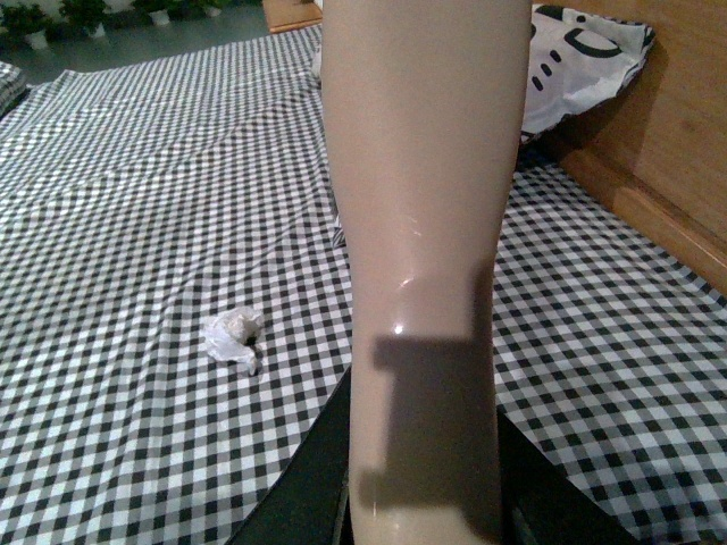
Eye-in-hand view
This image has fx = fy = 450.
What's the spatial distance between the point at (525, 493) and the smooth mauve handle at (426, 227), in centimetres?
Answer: approximately 4.3 cm
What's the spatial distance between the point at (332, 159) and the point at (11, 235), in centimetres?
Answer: approximately 82.8 cm
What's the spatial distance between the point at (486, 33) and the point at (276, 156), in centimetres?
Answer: approximately 75.0 cm
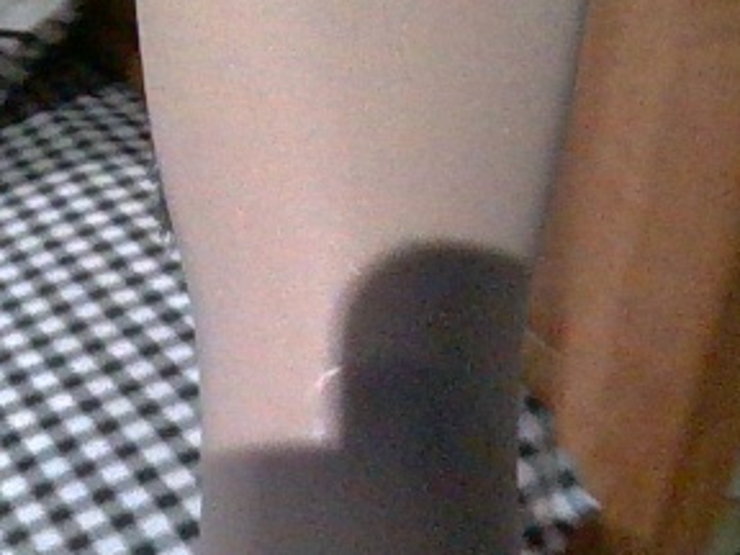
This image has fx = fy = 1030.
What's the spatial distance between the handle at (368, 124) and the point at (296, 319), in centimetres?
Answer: approximately 1.5 cm
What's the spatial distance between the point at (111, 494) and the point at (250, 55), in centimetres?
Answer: approximately 34.4 cm
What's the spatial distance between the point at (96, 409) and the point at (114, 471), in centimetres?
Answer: approximately 3.6 cm
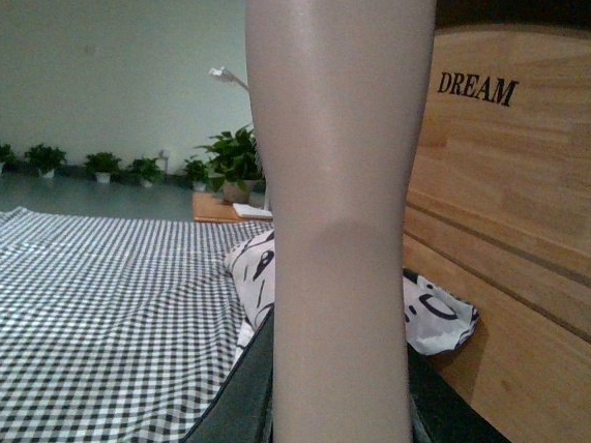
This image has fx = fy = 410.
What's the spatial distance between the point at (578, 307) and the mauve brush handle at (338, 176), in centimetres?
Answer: approximately 55.4 cm
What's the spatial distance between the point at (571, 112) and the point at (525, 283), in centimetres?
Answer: approximately 23.2 cm
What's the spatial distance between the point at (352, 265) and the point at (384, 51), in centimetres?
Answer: approximately 4.0 cm
